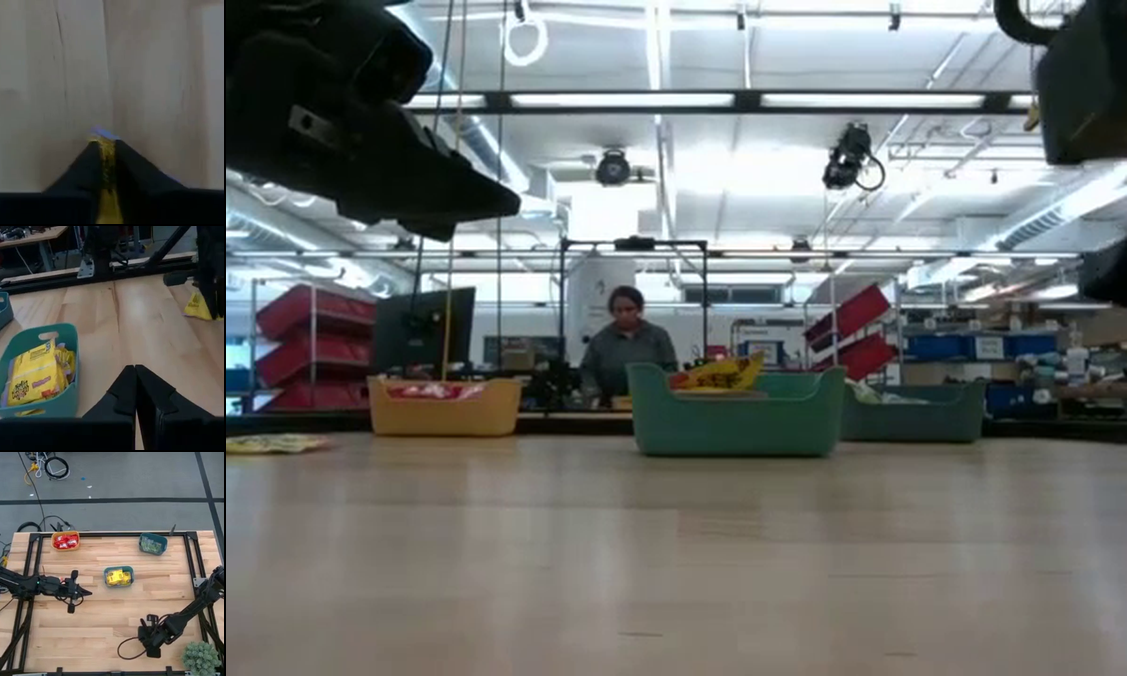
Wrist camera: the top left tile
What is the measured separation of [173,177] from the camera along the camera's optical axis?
0.112 meters

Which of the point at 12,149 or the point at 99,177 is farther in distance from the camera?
the point at 12,149

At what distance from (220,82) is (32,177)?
0.367ft

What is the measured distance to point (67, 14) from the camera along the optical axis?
108 mm

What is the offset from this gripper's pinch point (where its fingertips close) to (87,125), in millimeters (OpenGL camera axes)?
(-8, 12, 0)

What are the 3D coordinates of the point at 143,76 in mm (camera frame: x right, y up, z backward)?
(16, 18, -110)

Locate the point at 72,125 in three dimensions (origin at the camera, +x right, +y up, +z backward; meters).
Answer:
(-0.022, -0.008, -0.109)

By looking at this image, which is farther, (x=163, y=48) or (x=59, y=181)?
(x=163, y=48)

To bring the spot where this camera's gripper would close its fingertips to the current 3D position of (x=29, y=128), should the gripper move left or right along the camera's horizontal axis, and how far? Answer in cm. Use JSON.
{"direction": "left", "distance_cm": 4.1}

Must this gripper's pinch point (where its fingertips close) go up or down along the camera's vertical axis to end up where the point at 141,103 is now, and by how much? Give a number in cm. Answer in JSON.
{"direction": "up", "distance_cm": 2.4}

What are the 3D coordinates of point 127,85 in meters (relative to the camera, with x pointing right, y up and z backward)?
(0.008, 0.014, -0.110)

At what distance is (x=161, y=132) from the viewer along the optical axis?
0.111 m

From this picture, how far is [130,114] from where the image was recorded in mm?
110

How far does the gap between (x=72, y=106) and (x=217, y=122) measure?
0.075 meters

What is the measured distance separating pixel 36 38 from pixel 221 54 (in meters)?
0.097

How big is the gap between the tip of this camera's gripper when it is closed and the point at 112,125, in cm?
1.3

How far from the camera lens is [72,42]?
0.108 m

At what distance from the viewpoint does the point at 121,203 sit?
0.258 feet

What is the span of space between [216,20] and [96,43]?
2.41 inches

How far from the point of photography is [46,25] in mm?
107

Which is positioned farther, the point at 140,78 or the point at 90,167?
the point at 140,78

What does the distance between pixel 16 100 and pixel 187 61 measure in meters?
0.094

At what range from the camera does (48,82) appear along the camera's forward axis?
0.354ft

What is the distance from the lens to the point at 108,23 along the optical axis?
0.356ft
